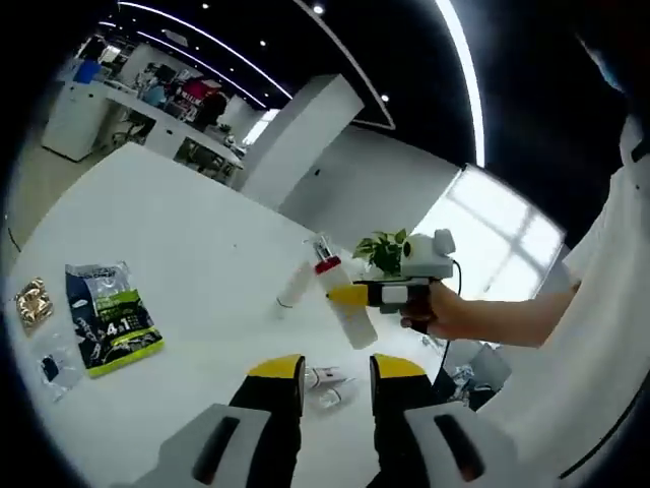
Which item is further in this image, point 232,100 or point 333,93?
point 232,100

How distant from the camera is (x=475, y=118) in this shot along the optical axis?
138.0 cm

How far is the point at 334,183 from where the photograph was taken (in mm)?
3452

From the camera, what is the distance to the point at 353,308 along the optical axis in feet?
0.884

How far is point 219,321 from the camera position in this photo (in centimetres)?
29.3

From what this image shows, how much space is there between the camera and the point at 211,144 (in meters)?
2.025

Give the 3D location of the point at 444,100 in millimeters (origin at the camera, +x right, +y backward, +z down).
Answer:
(1296, -1785, -1867)

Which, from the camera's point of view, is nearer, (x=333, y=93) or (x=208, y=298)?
(x=208, y=298)

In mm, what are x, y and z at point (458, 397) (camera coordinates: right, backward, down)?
(932, -1169, 1047)

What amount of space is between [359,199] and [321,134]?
1.121 m

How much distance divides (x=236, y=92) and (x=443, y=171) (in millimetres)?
5773

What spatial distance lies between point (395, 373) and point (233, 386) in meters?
0.229

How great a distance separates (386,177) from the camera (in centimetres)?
299.1

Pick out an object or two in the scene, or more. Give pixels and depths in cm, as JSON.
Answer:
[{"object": "table", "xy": [193, 264], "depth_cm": 34.8}]

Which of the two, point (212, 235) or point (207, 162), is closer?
point (212, 235)

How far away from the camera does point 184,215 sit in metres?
0.453

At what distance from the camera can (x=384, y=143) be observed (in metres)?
3.153

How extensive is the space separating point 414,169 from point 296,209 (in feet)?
7.010
